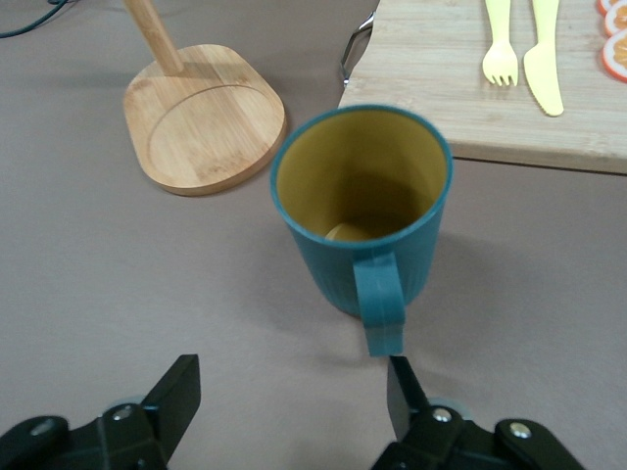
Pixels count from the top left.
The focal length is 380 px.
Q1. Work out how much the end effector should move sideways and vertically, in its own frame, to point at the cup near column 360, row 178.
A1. It's 0.036 m right and 0.093 m up in the gripper's frame.

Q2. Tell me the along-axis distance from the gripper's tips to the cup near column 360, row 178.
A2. About 0.074 m along the axis.

